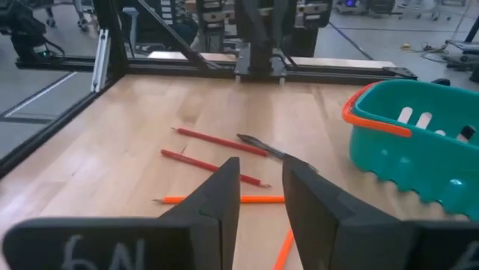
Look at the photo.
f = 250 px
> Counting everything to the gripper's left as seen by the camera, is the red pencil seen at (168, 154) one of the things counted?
Yes.
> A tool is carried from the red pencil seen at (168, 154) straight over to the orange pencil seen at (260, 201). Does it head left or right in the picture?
Right.
